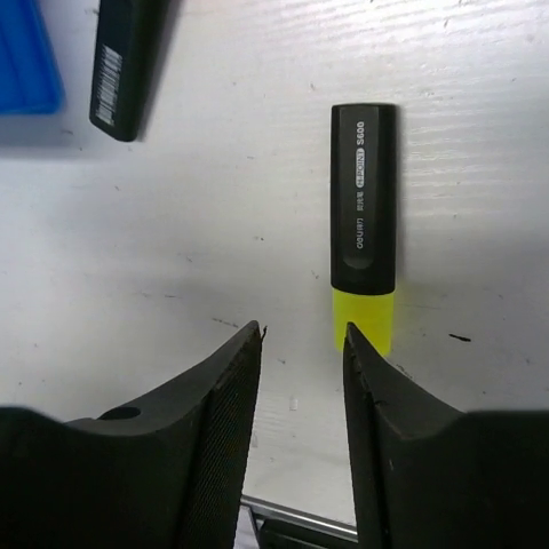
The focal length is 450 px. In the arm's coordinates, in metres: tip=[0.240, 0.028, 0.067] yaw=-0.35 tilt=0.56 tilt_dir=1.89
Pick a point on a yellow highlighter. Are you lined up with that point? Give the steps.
Yellow highlighter: at (361, 128)
Where the gripper would land: (343, 278)
Offset right in the picture ≈ 0.005 m
Offset up in the picture ≈ 0.059 m
Picture right, in the arm's axes = (cos(yaw), sin(yaw)) = (cos(-0.35), sin(-0.35)) = (0.939, -0.343)
Picture up, in the arm's axes = (-sin(yaw), cos(yaw)) = (0.343, 0.939)
Move = offset right × picture right + offset up × picture up = 0.005 × (0.939, -0.343) + 0.059 × (0.343, 0.939) = (0.025, 0.054) m
Goal = tip + move = (0.240, 0.028) + (0.025, 0.054) = (0.265, 0.082) m
Distance to move = √(0.025² + 0.054²) = 0.060 m
Lined up (within 0.02 m)? 0.060 ≥ 0.02, so no
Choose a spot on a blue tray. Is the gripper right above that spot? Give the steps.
Blue tray: at (6, 73)
Where the gripper would land: (343, 278)
Offset right in the picture ≈ -0.138 m
Offset up in the picture ≈ 0.076 m
Picture right, in the arm's axes = (cos(yaw), sin(yaw)) = (cos(-0.35), sin(-0.35)) = (0.939, -0.343)
Picture up, in the arm's axes = (-sin(yaw), cos(yaw)) = (0.343, 0.939)
Move = offset right × picture right + offset up × picture up = -0.138 × (0.939, -0.343) + 0.076 × (0.343, 0.939) = (-0.104, 0.119) m
Goal = tip + move = (0.240, 0.028) + (-0.104, 0.119) = (0.136, 0.147) m
Distance to move = √((-0.104)² + 0.119²) = 0.158 m
Lined up (within 0.02 m)? 0.158 ≥ 0.02, so no
